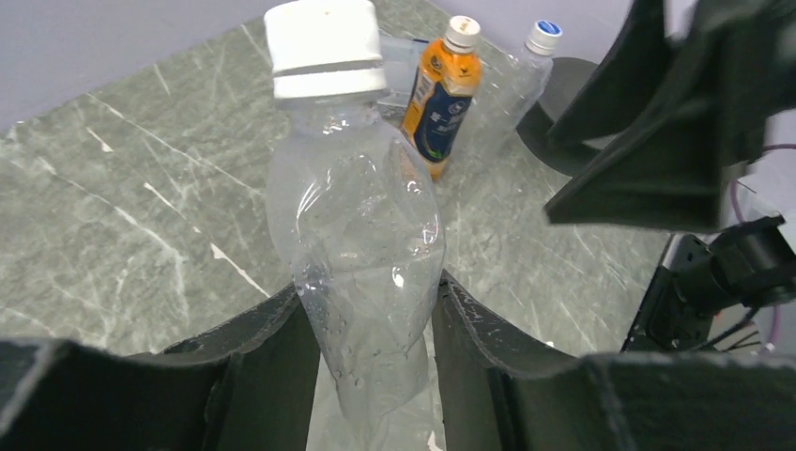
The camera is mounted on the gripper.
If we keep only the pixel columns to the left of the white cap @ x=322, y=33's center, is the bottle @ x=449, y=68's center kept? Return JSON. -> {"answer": "no"}
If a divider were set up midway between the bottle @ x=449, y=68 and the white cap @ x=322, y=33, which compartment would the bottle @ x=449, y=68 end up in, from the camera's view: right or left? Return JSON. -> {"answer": "right"}
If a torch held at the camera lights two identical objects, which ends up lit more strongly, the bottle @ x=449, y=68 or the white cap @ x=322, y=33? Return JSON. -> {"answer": "the white cap"}
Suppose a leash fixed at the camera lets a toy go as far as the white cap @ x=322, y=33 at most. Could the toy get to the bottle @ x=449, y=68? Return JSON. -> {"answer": "no"}
